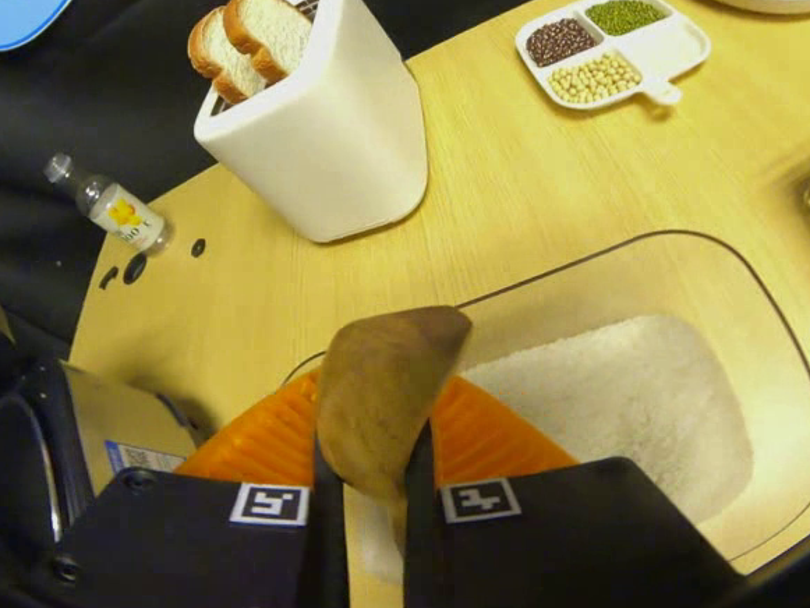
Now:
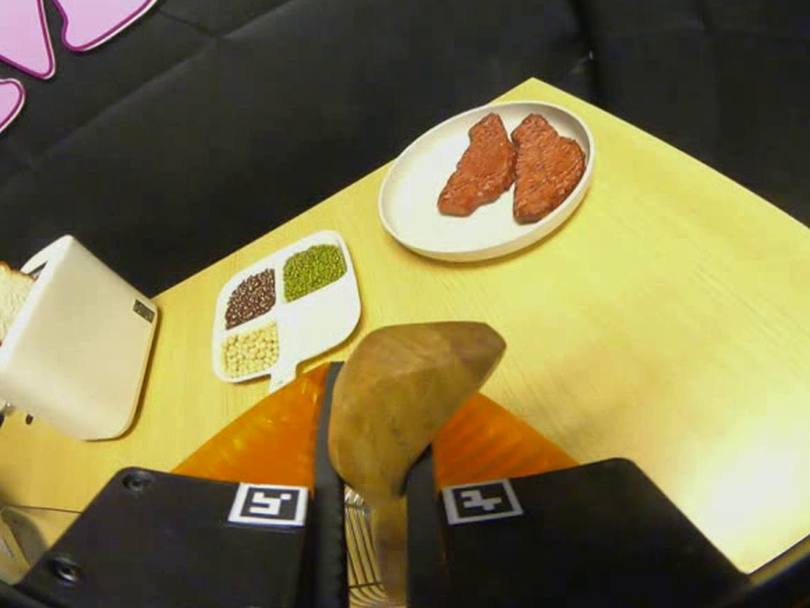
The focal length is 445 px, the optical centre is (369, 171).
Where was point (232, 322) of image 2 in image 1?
[546, 61]
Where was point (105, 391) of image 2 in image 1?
[403, 142]
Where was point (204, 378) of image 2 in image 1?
[529, 121]
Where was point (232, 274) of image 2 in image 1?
[516, 27]
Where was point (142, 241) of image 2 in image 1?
hidden
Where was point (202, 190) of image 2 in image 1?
out of view
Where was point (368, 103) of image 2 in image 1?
out of view
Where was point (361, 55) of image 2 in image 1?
out of view
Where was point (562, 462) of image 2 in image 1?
on the gripper
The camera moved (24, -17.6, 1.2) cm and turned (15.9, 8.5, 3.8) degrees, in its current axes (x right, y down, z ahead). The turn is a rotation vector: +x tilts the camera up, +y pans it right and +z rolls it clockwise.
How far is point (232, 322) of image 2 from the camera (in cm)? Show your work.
In image 1: (546, 61)
Lens distortion: too large to triangulate
Estimated depth: about 39.5 cm
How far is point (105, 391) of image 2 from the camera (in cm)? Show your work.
In image 1: (403, 142)
Lens distortion: too large to triangulate
Estimated depth: about 33.2 cm
